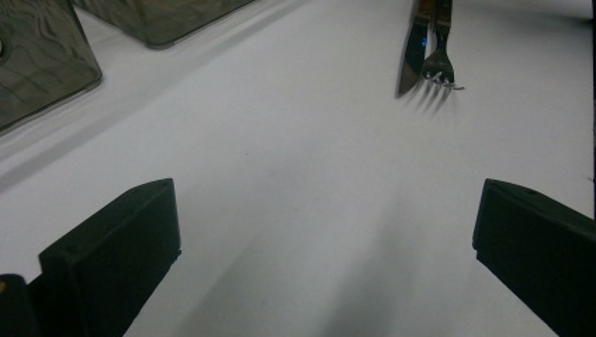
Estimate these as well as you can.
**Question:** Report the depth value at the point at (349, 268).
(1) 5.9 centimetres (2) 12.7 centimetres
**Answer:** (2) 12.7 centimetres

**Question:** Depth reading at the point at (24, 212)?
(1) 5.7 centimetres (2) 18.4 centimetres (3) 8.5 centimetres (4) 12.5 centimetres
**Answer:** (4) 12.5 centimetres

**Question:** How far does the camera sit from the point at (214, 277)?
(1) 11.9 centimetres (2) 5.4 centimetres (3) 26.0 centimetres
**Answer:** (1) 11.9 centimetres

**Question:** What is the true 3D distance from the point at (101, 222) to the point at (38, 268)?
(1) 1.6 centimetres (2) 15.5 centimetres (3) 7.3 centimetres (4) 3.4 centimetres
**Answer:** (3) 7.3 centimetres

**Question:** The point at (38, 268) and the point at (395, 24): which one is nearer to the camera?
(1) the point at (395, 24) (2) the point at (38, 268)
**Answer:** (2) the point at (38, 268)

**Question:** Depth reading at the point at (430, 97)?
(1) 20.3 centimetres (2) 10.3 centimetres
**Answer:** (1) 20.3 centimetres

